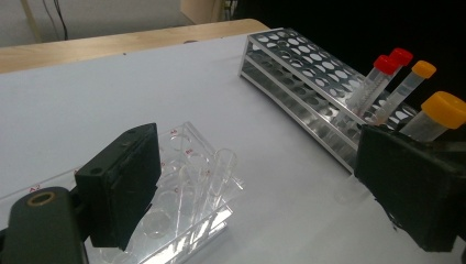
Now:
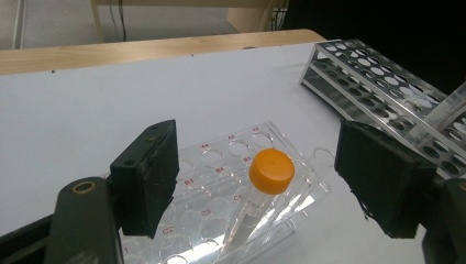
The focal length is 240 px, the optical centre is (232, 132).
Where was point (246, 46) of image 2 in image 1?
[187, 40]
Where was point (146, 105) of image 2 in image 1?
[70, 113]
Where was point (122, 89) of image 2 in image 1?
[41, 98]
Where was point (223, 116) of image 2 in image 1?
[157, 117]
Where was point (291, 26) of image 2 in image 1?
[244, 15]
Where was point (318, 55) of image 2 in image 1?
[253, 46]
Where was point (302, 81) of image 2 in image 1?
[241, 74]
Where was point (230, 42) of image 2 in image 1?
[169, 36]
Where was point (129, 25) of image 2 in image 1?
[71, 20]
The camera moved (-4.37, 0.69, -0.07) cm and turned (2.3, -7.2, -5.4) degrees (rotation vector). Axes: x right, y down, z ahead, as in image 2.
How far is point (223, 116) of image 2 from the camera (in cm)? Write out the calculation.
In image 1: (157, 117)
Lens distortion: small
Corrected for the turn = (157, 117) rotated by (-2.3, 7.2, 5.4) degrees = (190, 122)
Shift in x = 190 - 223 = -33 px
Pixels from centre = 190 - 232 = -42 px
Depth = (focal length · move right - pixels from centre · move ahead) / shift = (240 · (-4.37) - (-42) · (-0.07)) / (-33) = (-1048.8 - 2.94) / (-33) = -1051.74 / (-33) = 31.9 cm
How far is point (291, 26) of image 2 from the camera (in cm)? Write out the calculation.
In image 1: (244, 15)
Lens distortion: small
Corrected for the turn = (244, 15) rotated by (-2.3, 7.2, 5.4) degrees = (285, 28)
Shift in x = 285 - 291 = -6 px, too small to triangulate
Depth ≈ 146.0 cm
